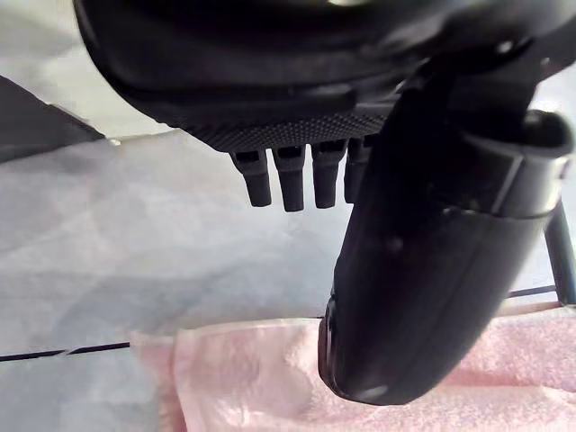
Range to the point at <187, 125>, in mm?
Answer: 63 mm
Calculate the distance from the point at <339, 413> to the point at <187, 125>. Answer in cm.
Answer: 18.1 cm
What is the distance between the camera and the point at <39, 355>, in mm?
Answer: 257 mm
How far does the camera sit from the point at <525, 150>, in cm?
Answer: 3.5 cm
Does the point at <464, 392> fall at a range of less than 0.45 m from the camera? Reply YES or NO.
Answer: YES
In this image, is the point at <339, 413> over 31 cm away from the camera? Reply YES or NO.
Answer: NO
